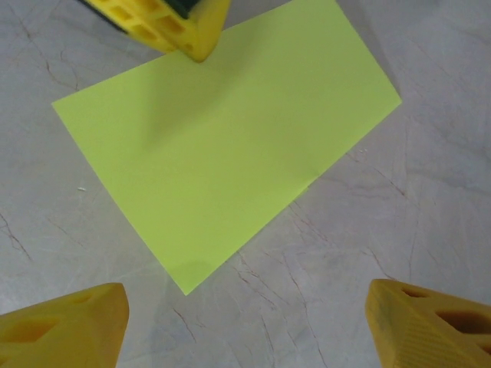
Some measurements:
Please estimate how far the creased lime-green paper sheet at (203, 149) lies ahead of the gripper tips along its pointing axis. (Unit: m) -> 0.079 m or so.
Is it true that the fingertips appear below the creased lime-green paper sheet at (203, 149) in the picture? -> Yes.
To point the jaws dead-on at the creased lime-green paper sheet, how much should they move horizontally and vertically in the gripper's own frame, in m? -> Jog 0.022 m left and 0.021 m up.
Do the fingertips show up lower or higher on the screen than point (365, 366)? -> The fingertips are higher in the image.
